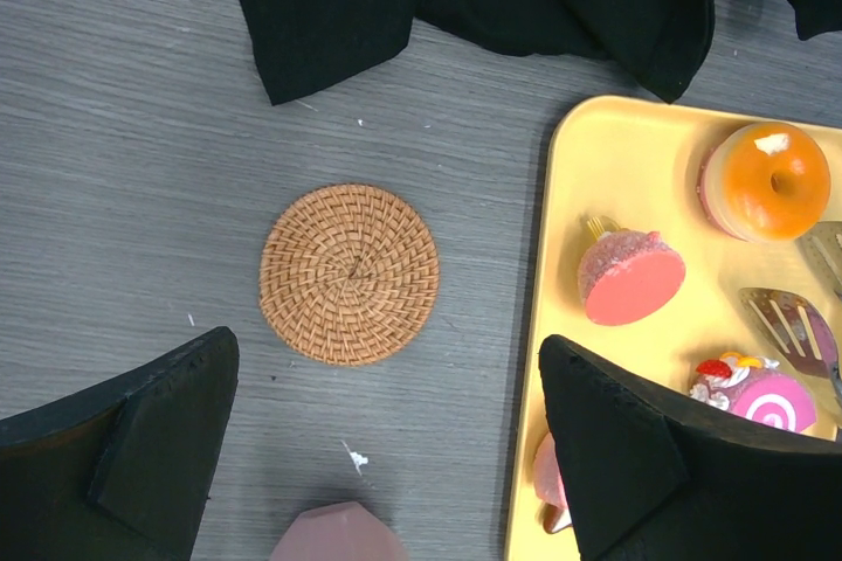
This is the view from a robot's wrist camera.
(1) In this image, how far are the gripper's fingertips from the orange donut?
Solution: roughly 25.4 cm
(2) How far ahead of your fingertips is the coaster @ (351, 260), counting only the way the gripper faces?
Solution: roughly 10.2 cm
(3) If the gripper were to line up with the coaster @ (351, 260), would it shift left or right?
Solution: left
